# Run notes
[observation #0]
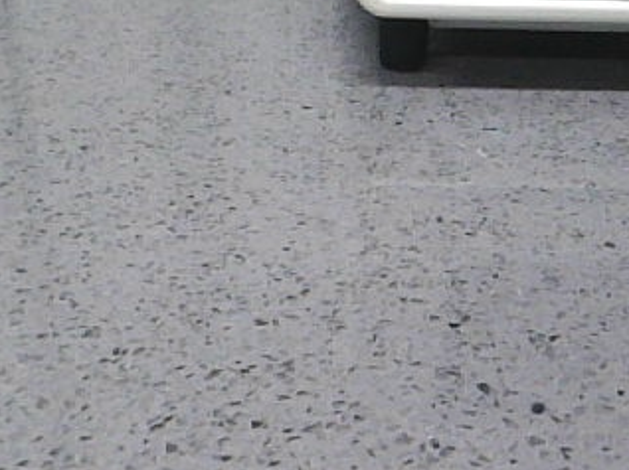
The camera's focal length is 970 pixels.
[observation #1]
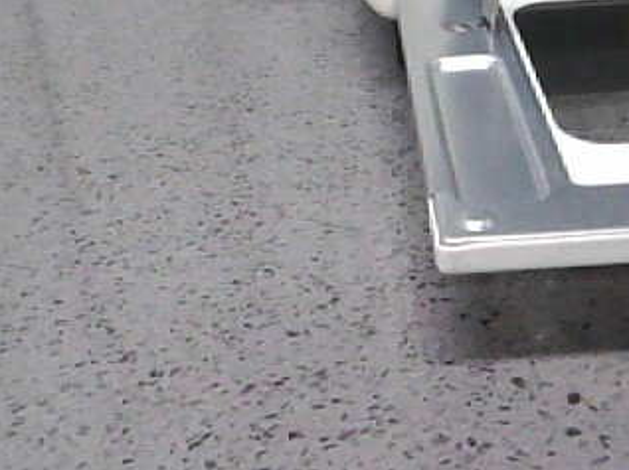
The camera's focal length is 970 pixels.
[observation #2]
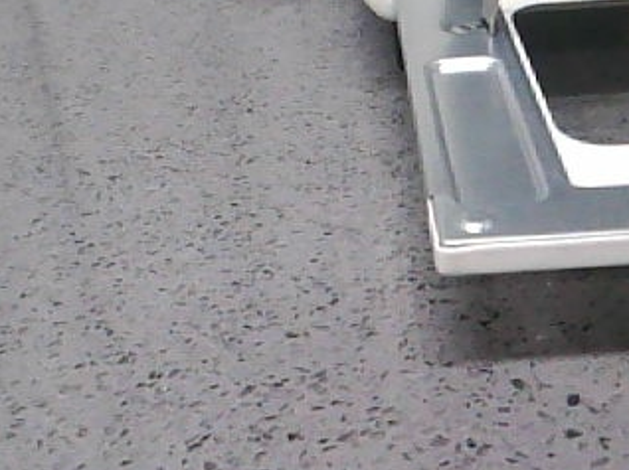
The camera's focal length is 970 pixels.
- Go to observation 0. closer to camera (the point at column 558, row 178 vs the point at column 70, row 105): the point at column 558, row 178
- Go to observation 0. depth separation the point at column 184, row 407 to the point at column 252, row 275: 1.6 inches
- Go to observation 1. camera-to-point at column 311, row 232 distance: 10.5 inches
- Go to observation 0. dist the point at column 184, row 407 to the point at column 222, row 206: 3.2 inches
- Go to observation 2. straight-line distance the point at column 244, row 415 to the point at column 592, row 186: 3.5 inches
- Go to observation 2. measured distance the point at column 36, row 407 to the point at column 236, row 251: 2.7 inches
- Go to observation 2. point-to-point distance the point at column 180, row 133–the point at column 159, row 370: 5.0 inches
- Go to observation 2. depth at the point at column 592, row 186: 8.0 inches
